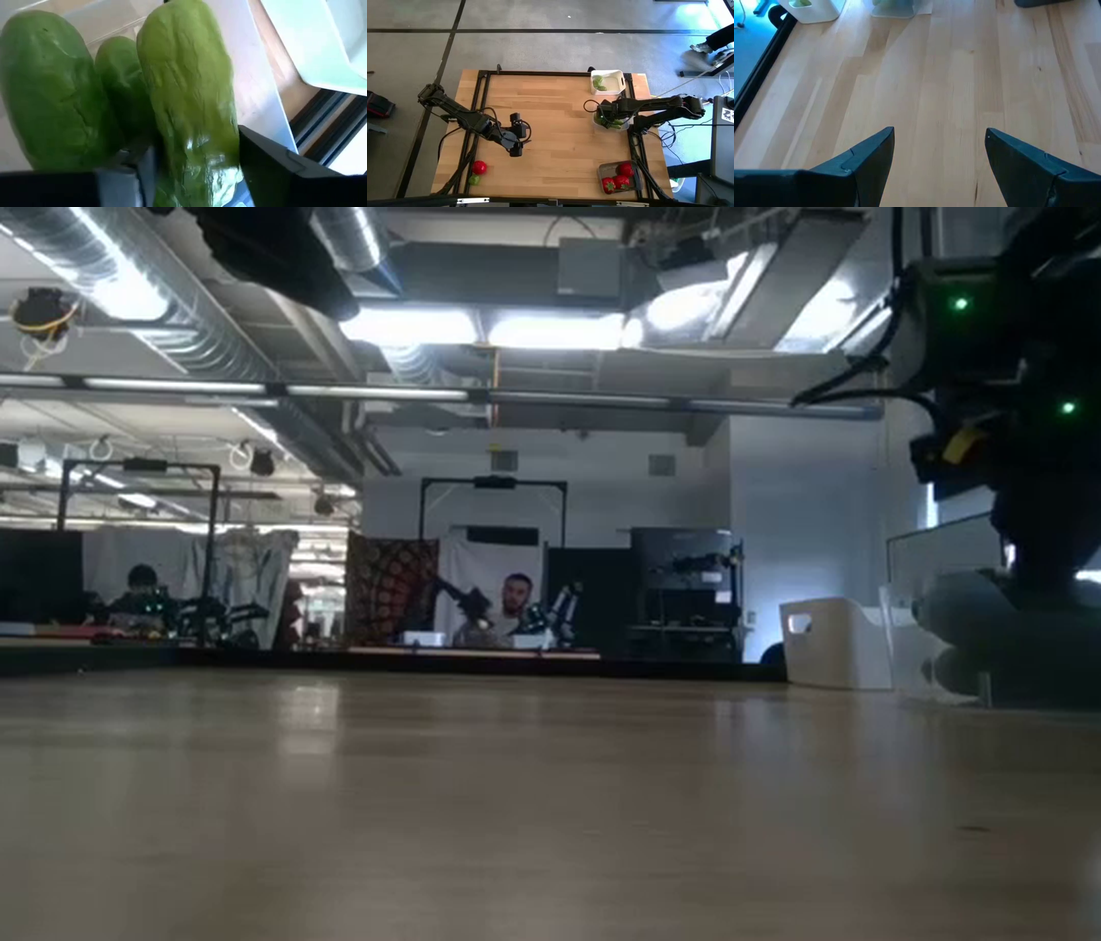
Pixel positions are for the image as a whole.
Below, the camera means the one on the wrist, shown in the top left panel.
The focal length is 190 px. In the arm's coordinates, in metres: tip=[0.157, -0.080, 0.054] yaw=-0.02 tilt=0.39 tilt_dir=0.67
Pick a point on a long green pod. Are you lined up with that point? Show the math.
Long green pod: at (189, 109)
Spot straight below the gripper: (200, 135)
Gap right in the image ≈ -0.015 m
Gap up in the image ≈ 0.020 m
Image right, in the arm's axes = (cos(yaw), sin(yaw)) = (cos(-0.02), sin(-0.02)) = (1.000, -0.020)
Image up, in the arm's axes = (-sin(yaw), cos(yaw)) = (0.020, 1.000)
Move = gap right * image right + gap up * image up = -0.015 * (1.000, -0.020) + 0.020 * (0.020, 1.000) = (-0.015, 0.020) m
Target = tip + move = (0.157, -0.080) + (-0.015, 0.020) = (0.142, -0.060) m
Length of the move = sqrt((-0.015)^2 + 0.020^2) = 0.025 m
Lined up (within 0.02 m)? 0.025 >= 0.02, so no
